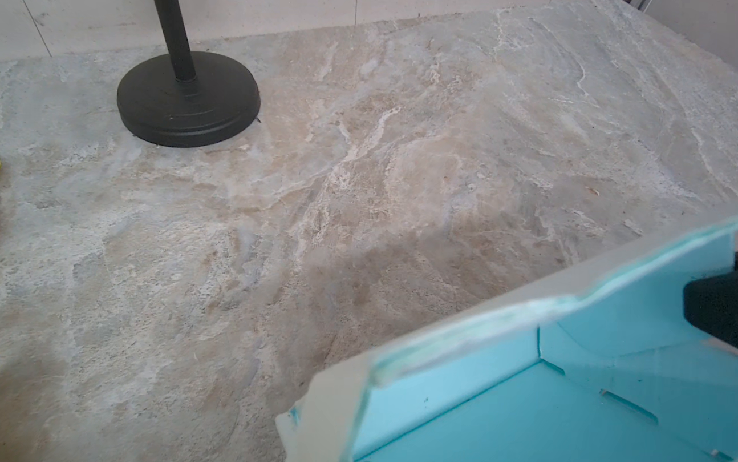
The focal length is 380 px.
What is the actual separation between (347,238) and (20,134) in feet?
0.877

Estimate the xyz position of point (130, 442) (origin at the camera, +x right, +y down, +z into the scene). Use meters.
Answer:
(-0.114, 0.095, 0.171)

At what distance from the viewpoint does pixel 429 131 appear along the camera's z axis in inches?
14.10

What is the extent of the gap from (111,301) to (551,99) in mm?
426

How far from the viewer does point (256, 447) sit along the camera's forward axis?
17.6 cm

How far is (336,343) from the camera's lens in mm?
216

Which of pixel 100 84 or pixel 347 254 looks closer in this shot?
pixel 347 254

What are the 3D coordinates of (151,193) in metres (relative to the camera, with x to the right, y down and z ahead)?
(-0.157, -0.024, 0.271)

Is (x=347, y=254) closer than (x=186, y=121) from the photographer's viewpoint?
Yes

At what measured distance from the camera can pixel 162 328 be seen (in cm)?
20.8

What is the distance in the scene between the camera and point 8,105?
312 millimetres

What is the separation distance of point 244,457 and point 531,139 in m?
0.336

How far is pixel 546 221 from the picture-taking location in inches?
11.88

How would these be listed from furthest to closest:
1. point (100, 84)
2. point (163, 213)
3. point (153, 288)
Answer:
point (100, 84) → point (163, 213) → point (153, 288)

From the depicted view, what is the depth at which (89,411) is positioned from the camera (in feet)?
0.580

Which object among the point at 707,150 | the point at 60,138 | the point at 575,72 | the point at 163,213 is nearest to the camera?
the point at 163,213

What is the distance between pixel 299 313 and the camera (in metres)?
0.225

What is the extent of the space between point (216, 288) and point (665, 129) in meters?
0.446

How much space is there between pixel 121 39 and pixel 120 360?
35.0 centimetres

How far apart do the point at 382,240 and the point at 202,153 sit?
159mm

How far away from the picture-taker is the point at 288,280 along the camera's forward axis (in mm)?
239

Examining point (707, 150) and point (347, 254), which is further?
point (707, 150)

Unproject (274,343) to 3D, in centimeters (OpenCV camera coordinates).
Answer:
(-5.4, 6.1, 21.1)
